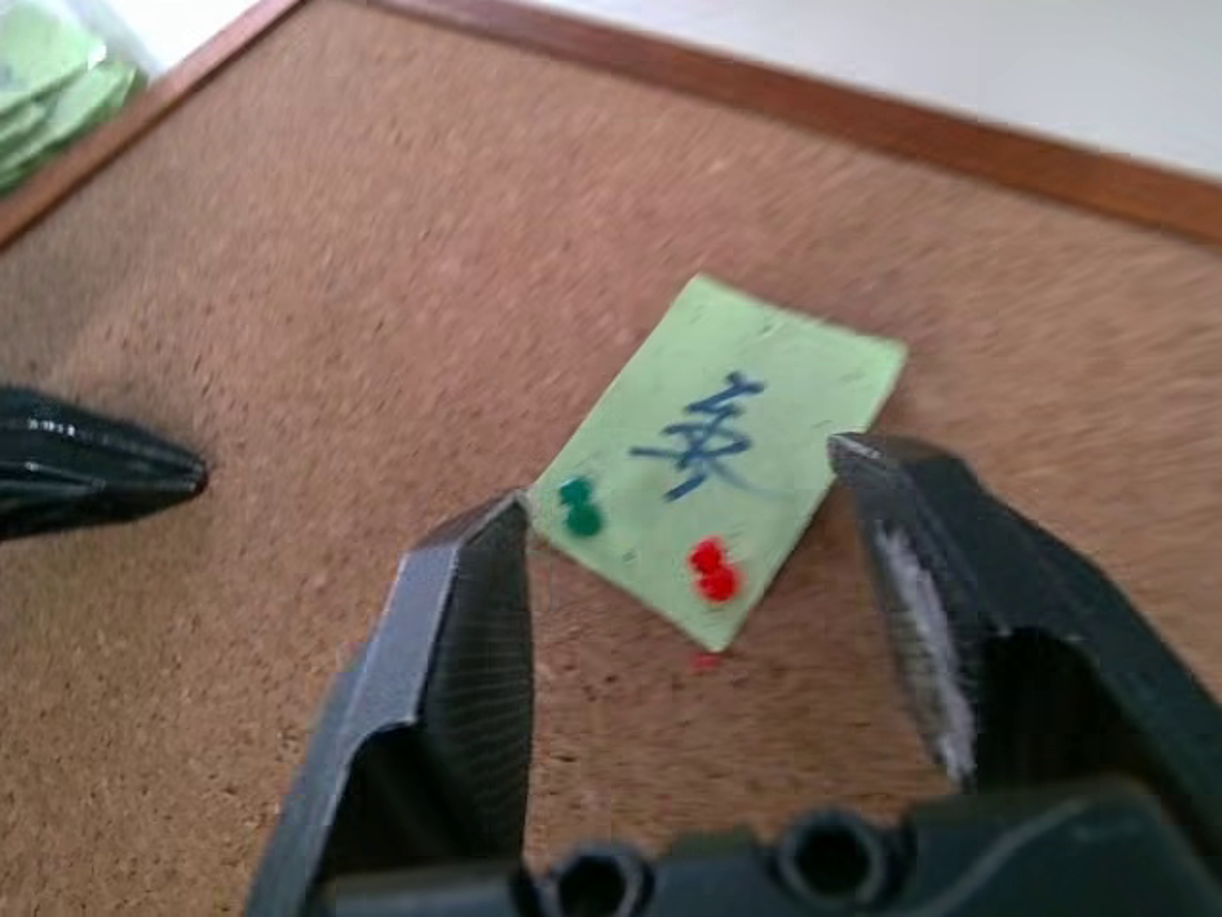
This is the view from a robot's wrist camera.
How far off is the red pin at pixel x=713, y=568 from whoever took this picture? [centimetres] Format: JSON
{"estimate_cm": 14.4}
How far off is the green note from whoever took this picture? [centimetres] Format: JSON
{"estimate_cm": 15.7}
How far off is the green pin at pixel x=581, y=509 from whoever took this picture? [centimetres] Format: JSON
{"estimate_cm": 15.5}
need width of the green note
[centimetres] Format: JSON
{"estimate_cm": 5.3}
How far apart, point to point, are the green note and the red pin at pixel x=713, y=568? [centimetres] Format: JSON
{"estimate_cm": 2.5}
